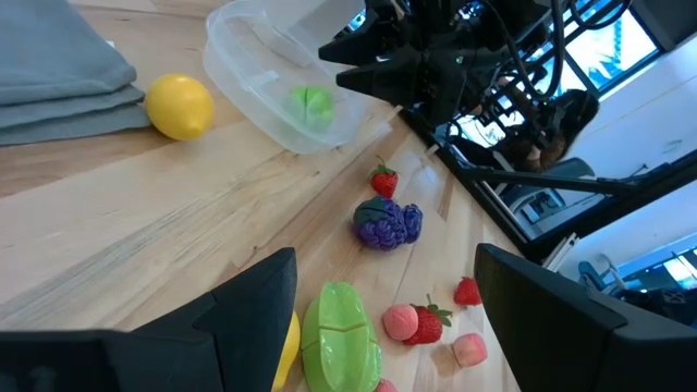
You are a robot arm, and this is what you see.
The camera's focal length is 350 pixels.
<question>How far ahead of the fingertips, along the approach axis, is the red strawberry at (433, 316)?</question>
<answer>roughly 16.1 centimetres</answer>
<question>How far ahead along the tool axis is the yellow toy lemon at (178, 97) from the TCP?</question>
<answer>roughly 14.3 centimetres</answer>
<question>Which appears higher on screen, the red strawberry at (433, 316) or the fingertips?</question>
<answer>the fingertips</answer>
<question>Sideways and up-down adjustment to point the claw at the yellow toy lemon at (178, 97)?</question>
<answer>12.5 centimetres left / 4.0 centimetres up</answer>
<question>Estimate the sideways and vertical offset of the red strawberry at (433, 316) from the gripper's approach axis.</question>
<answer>6.2 centimetres right / 14.7 centimetres down</answer>
